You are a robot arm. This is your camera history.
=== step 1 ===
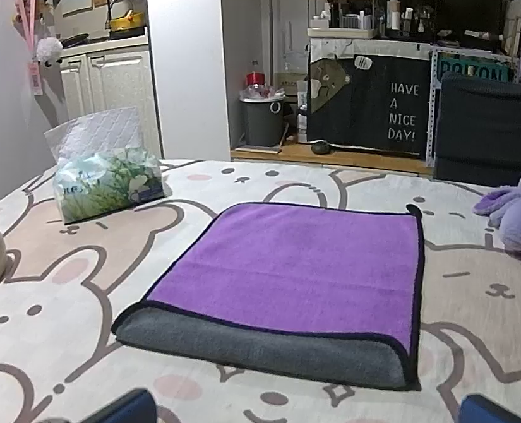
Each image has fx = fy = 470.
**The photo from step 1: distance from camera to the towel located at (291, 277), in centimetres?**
53.1

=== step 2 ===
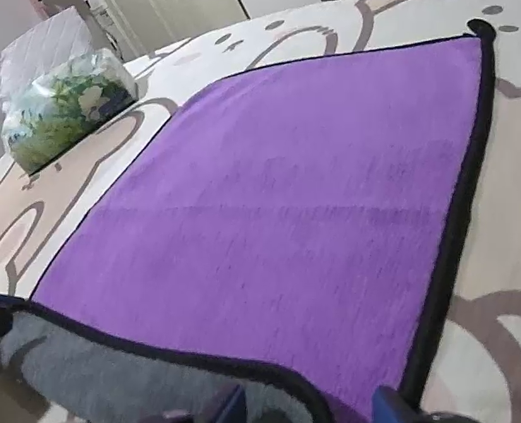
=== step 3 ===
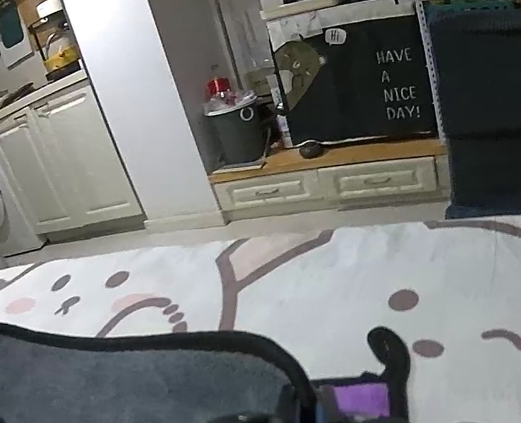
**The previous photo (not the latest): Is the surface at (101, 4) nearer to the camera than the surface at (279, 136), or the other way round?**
surface at (279, 136)

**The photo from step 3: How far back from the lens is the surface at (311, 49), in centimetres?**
181.2

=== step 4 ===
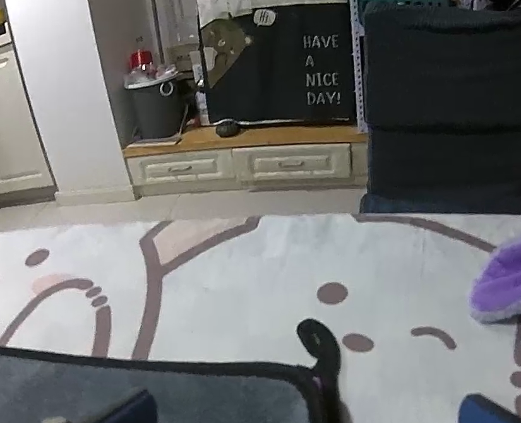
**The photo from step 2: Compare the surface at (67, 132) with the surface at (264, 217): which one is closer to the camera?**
surface at (264, 217)

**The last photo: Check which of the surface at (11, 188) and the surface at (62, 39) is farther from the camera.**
surface at (11, 188)

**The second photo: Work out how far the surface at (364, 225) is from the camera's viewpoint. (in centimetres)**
22.5

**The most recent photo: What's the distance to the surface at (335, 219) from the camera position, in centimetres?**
36.4

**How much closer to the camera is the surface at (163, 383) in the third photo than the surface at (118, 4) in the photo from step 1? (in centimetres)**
248.2

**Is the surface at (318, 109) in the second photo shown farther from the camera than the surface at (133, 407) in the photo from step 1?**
Yes.

